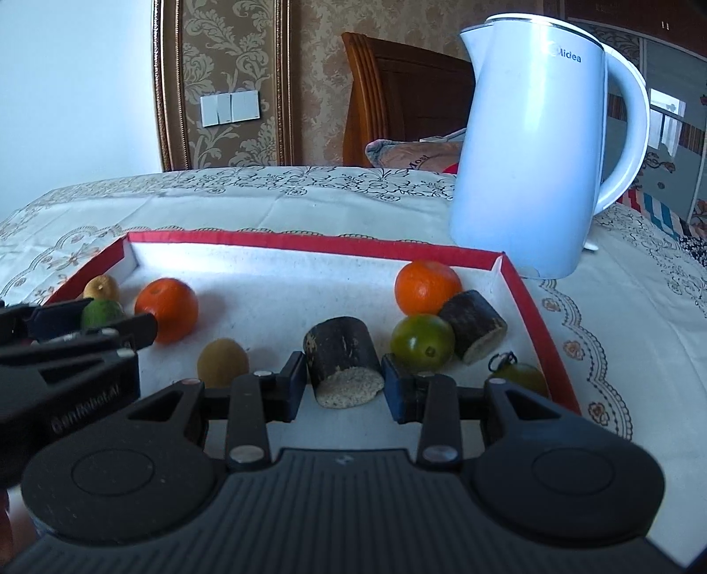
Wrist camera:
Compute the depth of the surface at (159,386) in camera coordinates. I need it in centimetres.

15.8 cm

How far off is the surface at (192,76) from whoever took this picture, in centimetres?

69.0 cm

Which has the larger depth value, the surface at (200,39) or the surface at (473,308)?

the surface at (200,39)

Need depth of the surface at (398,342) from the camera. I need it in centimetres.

16.0 cm

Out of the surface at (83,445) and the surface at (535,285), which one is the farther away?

the surface at (535,285)

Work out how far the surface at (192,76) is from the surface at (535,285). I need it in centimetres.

90.3 cm

